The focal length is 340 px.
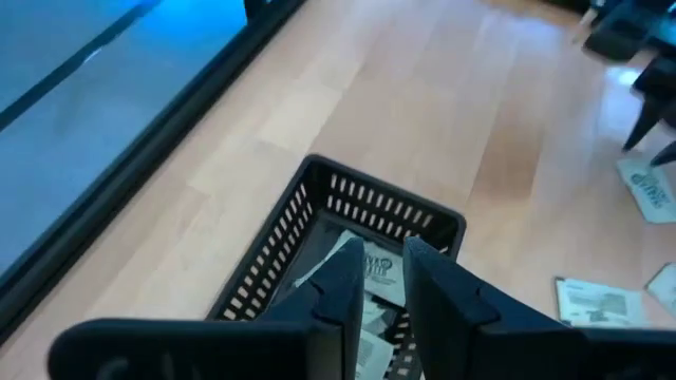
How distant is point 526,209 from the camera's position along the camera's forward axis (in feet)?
0.93

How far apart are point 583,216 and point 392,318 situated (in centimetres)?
18.8

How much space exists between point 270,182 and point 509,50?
0.30 metres

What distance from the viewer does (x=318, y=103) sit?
32.3cm

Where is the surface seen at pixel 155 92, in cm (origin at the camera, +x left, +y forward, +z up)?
(77.6, 142.2, 42.4)

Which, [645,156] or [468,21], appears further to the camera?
[468,21]

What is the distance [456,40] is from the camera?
381mm

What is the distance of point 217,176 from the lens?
0.915 feet

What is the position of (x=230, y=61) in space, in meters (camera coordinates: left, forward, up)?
(0.104, 0.322, 0.125)

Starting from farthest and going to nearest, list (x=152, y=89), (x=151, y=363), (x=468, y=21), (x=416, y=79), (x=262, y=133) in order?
(x=152, y=89)
(x=468, y=21)
(x=416, y=79)
(x=262, y=133)
(x=151, y=363)

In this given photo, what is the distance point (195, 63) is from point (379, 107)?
1.45m

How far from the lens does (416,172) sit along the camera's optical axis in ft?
0.96

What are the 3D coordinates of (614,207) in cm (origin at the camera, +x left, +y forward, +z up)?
(-23.3, 28.9, -1.2)

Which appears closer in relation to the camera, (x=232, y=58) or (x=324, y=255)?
(x=324, y=255)

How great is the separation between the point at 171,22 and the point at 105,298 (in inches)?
70.88

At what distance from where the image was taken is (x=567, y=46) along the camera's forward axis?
0.39 m

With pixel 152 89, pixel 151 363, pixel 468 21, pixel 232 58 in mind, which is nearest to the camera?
pixel 151 363

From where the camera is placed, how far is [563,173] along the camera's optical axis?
0.30 metres

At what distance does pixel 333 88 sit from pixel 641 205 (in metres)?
0.29

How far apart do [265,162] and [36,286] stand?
17.5 centimetres

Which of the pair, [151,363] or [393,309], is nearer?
[151,363]

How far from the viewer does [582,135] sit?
0.33 m

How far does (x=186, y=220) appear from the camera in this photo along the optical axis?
0.26 metres
